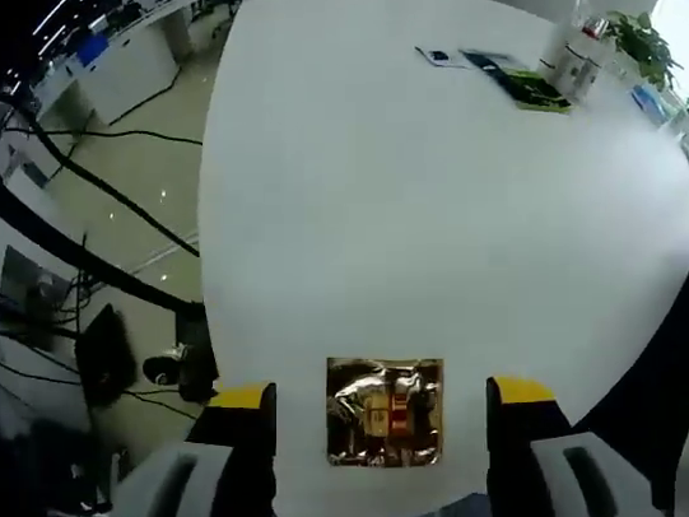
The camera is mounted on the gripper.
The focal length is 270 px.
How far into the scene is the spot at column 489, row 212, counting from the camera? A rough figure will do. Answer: 17 centimeters, roughly.
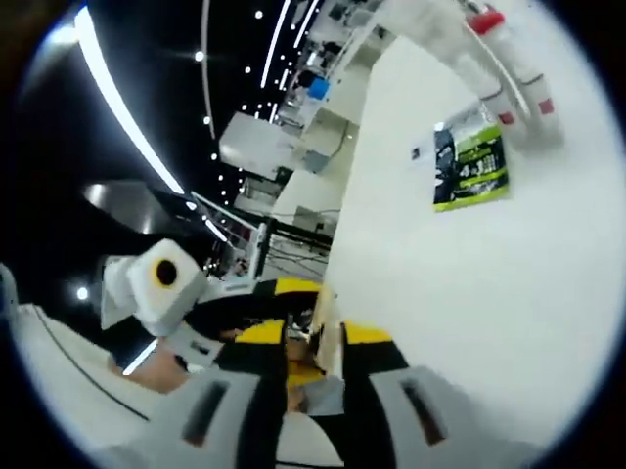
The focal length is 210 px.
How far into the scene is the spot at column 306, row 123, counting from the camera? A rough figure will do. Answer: 314 centimeters, roughly.
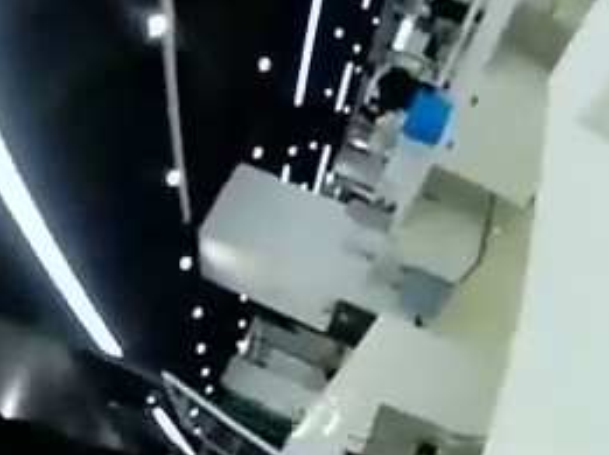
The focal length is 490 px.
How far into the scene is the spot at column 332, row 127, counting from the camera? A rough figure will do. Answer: 544 centimeters, roughly.
